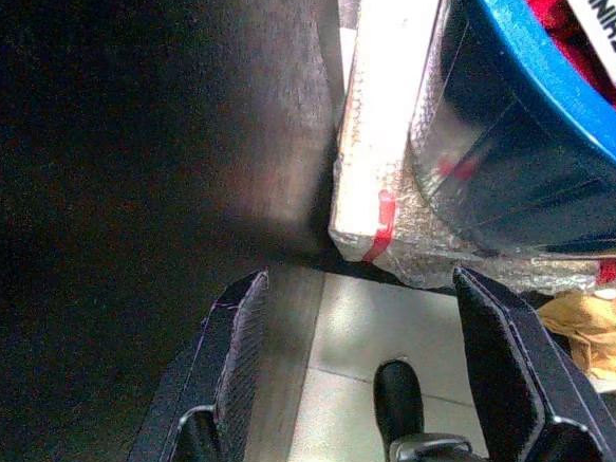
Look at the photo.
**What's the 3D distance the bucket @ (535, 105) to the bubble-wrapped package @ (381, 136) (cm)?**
approximately 28.0 cm

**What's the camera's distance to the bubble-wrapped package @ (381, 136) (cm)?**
approximately 41.1 cm

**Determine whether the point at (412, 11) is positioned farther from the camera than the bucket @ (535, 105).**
yes

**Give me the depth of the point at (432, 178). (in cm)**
approximately 34.1 cm

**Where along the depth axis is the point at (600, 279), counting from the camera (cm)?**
approximately 51.4 cm

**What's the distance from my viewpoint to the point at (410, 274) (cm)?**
approximately 48.3 cm

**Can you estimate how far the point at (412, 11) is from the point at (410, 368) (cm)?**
approximately 46.3 cm

